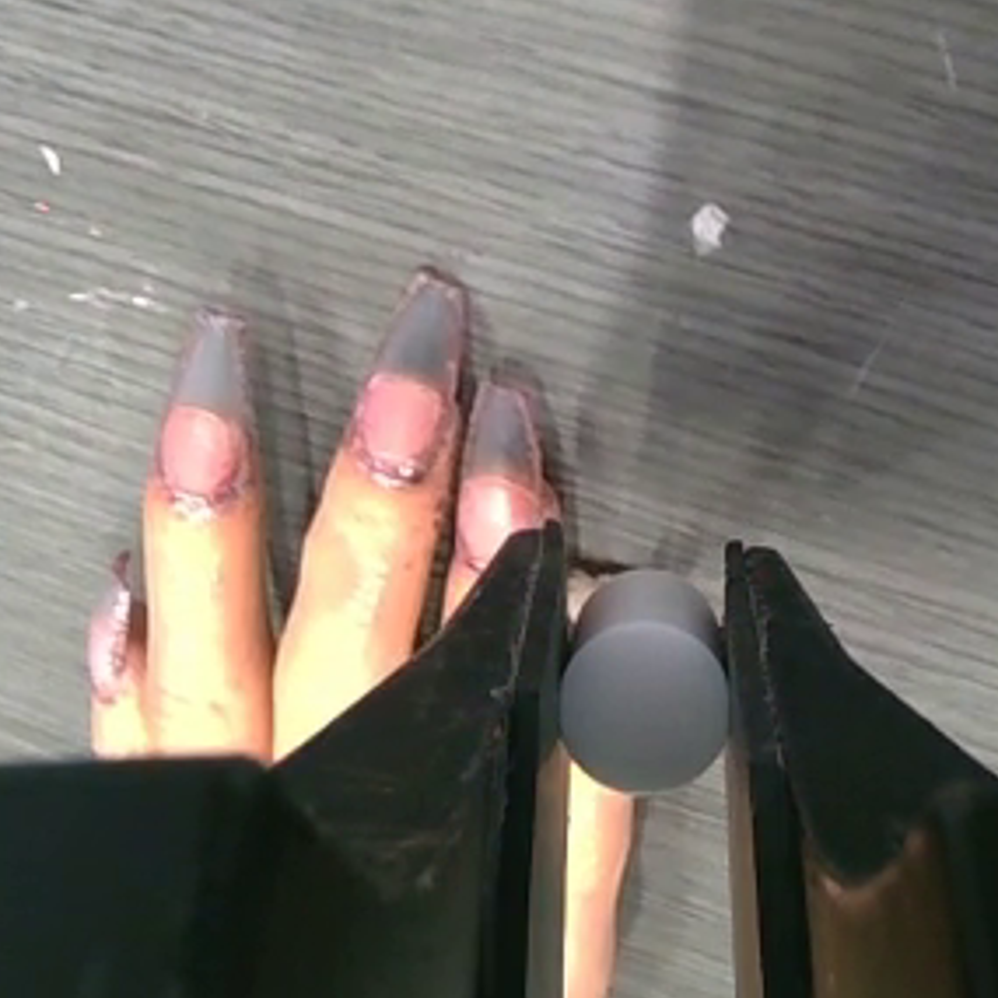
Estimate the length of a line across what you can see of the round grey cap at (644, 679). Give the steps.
True size ≈ 2.0 cm
Endpoints: (644, 572), (644, 796)
Apparent size = 796 - 572 = 224 px
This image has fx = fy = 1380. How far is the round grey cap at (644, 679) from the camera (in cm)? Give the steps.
Distance = focal length × true size / apparent size = 1380 × 2.0 / 224 = 12.3 cm
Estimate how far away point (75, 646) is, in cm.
22.6
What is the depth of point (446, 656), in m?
0.105
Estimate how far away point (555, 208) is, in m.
0.138
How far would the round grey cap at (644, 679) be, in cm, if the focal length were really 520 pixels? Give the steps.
Distance = focal length × true size / apparent size = 520 × 2.0 / 224 = 4.6 cm
